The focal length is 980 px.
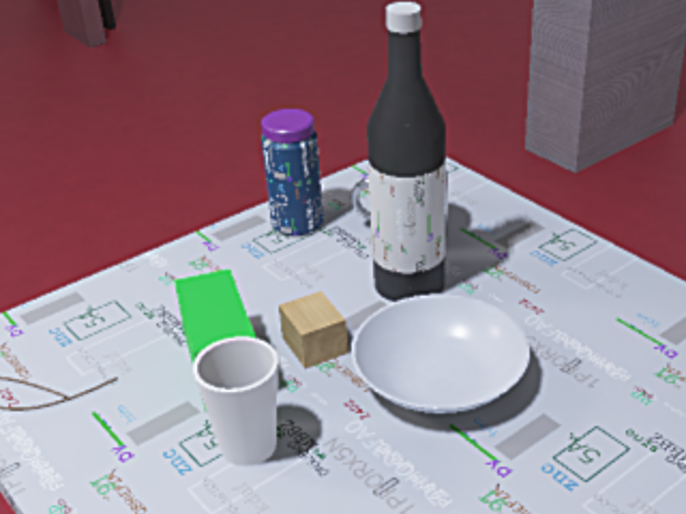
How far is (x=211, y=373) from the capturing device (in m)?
0.830

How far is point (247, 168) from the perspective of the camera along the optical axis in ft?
9.479

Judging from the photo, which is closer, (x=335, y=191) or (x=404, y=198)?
(x=404, y=198)

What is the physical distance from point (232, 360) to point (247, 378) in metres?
0.022

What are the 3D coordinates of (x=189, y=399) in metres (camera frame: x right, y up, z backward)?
(-0.141, -0.132, -0.913)

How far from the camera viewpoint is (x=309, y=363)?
3.071 ft

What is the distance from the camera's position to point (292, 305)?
95.3cm

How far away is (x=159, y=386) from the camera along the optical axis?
36.62 inches

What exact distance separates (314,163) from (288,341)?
0.743ft

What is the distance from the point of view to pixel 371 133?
927 millimetres

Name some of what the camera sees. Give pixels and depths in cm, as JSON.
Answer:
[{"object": "bowl", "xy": [440, 352], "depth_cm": 94.0}, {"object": "cup", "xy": [243, 407], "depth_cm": 79.0}, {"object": "block", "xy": [314, 328], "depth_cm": 92.1}, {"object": "jar", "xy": [292, 172], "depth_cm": 108.0}]

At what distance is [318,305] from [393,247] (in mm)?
97

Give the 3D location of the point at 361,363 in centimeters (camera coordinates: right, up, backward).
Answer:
(1.7, -9.7, -89.8)

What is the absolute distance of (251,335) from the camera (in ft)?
2.855

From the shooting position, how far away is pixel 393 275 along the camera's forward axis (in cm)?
99.8

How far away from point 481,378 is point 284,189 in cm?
32.8
